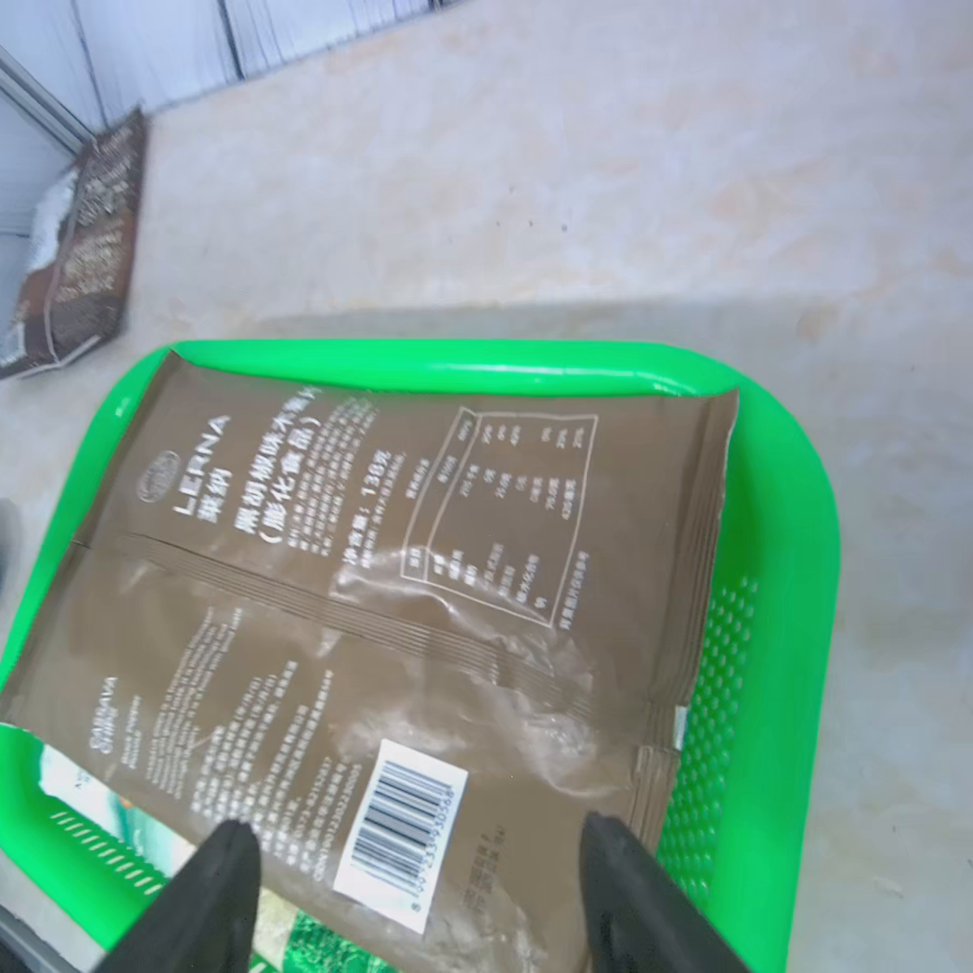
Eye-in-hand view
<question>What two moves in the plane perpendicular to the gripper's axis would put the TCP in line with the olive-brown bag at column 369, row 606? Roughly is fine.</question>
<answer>left 2 centimetres / down 3 centimetres</answer>
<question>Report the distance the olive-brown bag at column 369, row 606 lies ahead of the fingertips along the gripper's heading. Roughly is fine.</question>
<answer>approximately 11 centimetres</answer>
